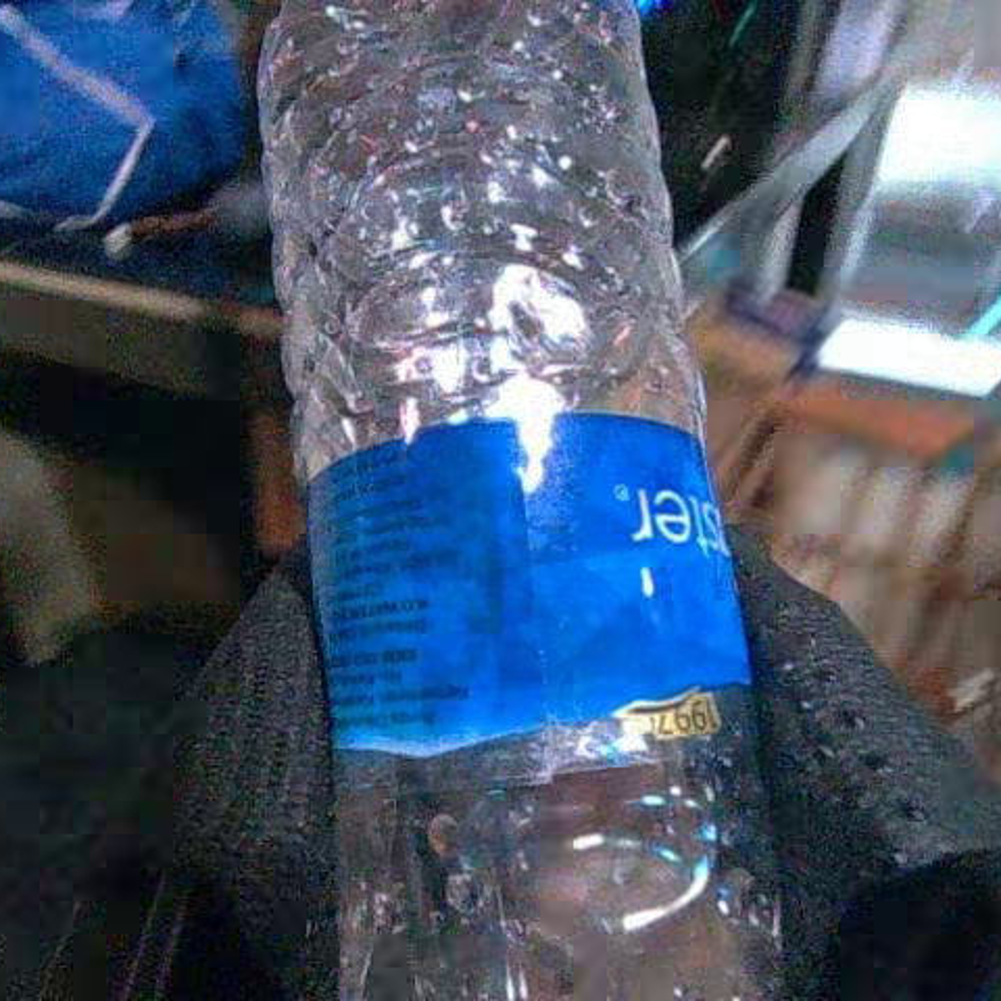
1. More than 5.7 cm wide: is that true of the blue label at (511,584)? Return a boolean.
false
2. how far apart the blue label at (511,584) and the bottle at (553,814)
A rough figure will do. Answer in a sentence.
Going straight from the blue label at (511,584) to the bottle at (553,814) covers 2 cm.
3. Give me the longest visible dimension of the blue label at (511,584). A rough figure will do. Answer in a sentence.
From one end to the other, the blue label at (511,584) is roughly 4 cm.
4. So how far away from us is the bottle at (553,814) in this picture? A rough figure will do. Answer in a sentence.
The camera sees the bottle at (553,814) at a depth of 6 cm.
